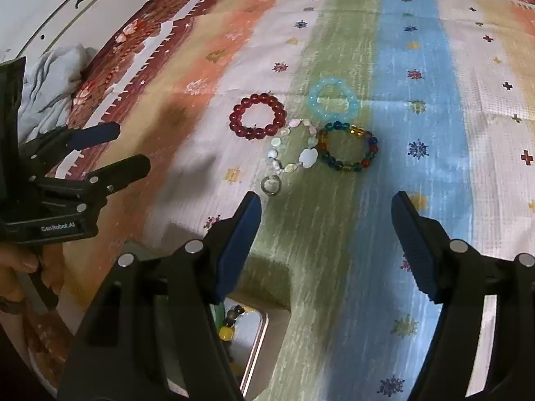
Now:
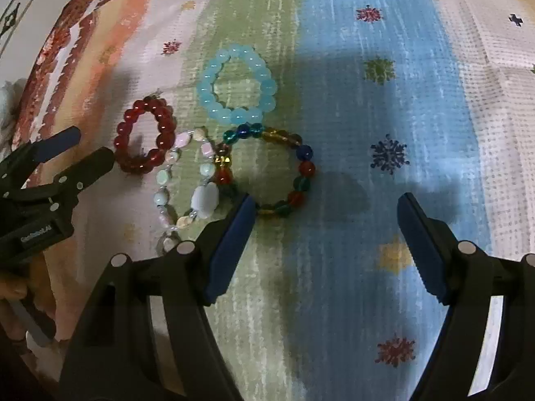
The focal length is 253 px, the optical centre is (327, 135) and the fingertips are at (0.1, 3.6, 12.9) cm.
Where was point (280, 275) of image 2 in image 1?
[349, 206]
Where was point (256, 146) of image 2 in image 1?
[344, 134]
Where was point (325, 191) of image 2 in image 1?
[382, 162]
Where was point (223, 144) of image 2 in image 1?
[324, 130]
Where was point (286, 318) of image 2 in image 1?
[346, 234]
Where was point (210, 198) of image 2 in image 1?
[312, 157]
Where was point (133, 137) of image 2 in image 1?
[247, 115]
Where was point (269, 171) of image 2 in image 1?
[350, 148]
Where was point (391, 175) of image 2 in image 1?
[418, 160]
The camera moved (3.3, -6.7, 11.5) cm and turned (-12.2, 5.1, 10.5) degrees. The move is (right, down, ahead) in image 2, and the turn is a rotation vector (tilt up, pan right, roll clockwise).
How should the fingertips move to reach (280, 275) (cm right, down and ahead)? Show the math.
In image 1: (349, 206)
Lens distortion: too large to triangulate
Depth by eye ≈ 12.6 cm
Right of the camera ≈ -2.7 cm
Down from the camera ≈ 8.0 cm
Offset = (right, down, depth) - fingertips = (-2.7, 8.0, 12.6) - (0.1, 3.6, 12.9) = (-2.8, 4.4, -0.3) cm
Is that point where the fingertips would close? no
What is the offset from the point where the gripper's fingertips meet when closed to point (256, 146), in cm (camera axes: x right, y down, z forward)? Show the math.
In image 1: (344, 134)
Lens distortion: small
Corrected for the turn = (344, 134) rotated by (12.2, -5.1, -10.5) degrees = (316, 78)
Shift in y = 78 - 146 = -68 px
Pixels from centre = 78 - 135 = -57 px
Depth = (focal length * move down - pixels from centre * move ahead) / shift = (253 * (-6.7) - (-57) * 11.5) / (-68) = (-1695.1 - (-655.5)) / (-68) = -1039.6 / (-68) = 15.3 cm
Right of the camera = (x - centre x) * depth / focal length = (256 - 327) * 15.3 / 253 = -4.3 cm
Down from the camera = (y - centre y) * depth / focal length = (146 - 135) * 15.3 / 253 = 0.7 cm
Offset = (right, down, depth) - fingertips = (-4.3, 0.7, 15.3) - (0.1, 3.6, 12.9) = (-4.4, -2.9, 2.4) cm
Is that point where the fingertips would close? no
